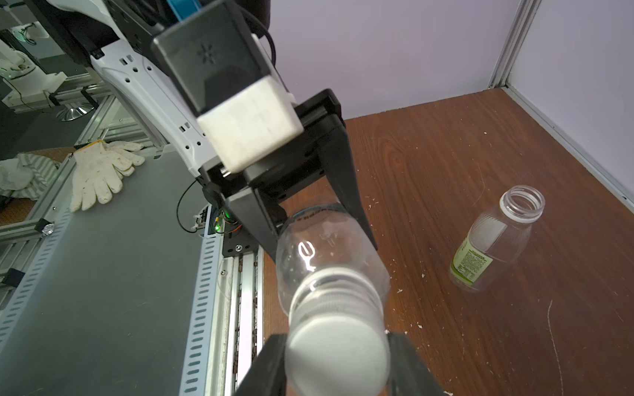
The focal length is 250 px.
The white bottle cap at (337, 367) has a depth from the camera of 9.0 cm.
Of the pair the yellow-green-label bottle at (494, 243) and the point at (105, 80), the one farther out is the point at (105, 80).
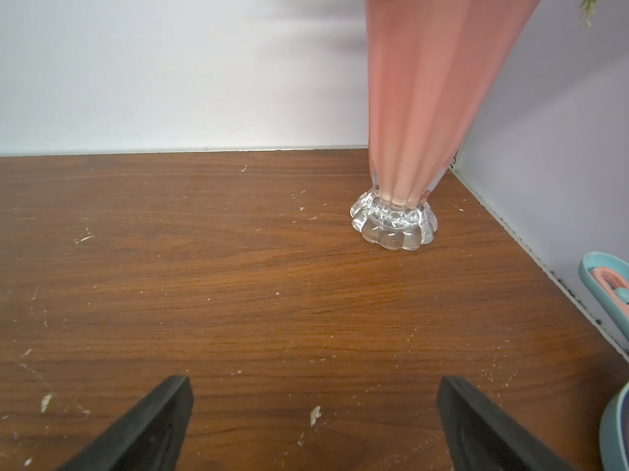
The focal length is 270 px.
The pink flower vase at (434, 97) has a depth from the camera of 19.2 cm.
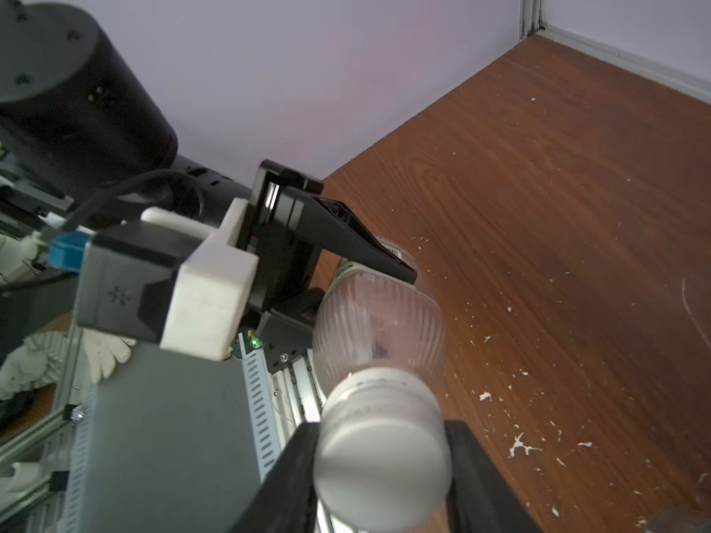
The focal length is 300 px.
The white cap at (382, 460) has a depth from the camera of 8.0 cm.
